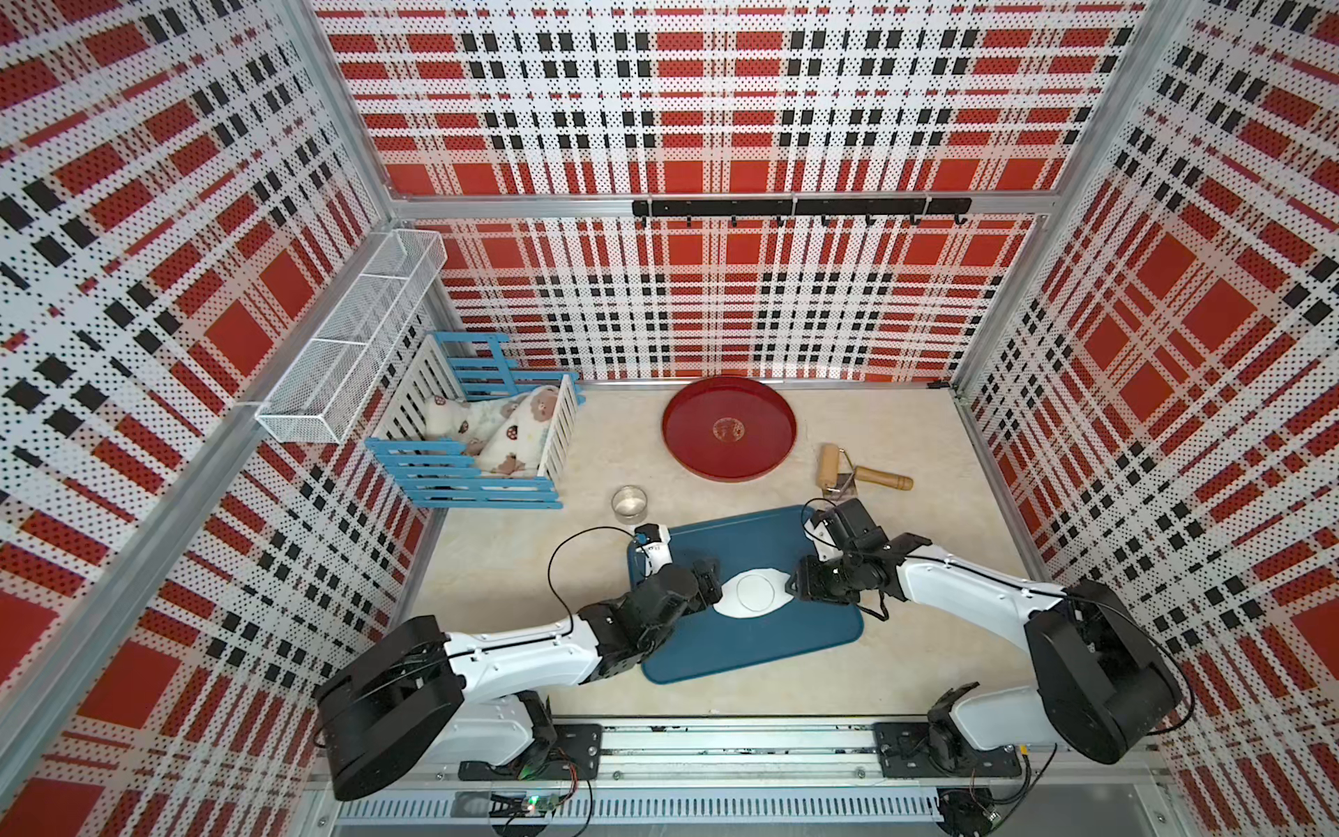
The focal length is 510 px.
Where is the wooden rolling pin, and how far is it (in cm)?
(836, 471), 105.3 cm
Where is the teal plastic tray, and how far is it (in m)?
(634, 570), 0.934 m
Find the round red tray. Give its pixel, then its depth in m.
(737, 429), 1.143 m
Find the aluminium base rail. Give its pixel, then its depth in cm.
(614, 771), 73.2 cm
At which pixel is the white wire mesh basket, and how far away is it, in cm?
(319, 395), 70.4 cm
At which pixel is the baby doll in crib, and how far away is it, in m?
(505, 434), 1.058 m
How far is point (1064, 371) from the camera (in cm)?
93.5
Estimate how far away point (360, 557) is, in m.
0.85
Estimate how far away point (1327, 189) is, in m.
0.55
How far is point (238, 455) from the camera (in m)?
0.59
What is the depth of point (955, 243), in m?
1.00
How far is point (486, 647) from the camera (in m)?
0.49
